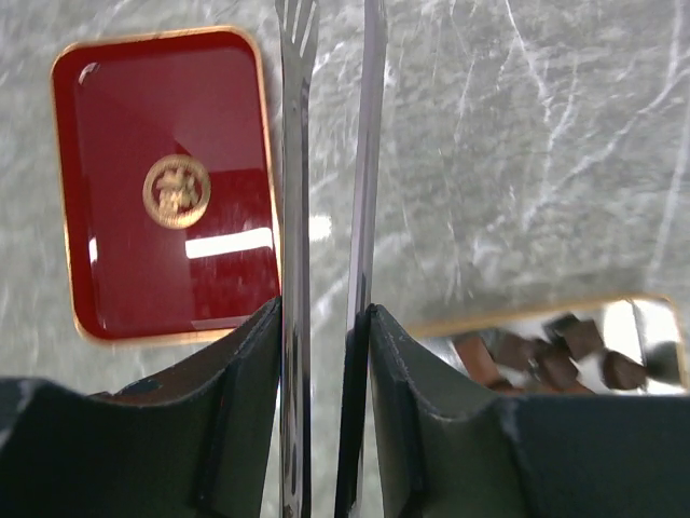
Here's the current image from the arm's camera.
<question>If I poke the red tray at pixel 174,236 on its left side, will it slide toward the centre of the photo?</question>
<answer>yes</answer>
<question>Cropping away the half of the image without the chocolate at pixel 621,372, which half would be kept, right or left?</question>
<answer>right</answer>
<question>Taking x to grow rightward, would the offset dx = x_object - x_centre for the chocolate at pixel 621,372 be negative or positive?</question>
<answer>positive</answer>
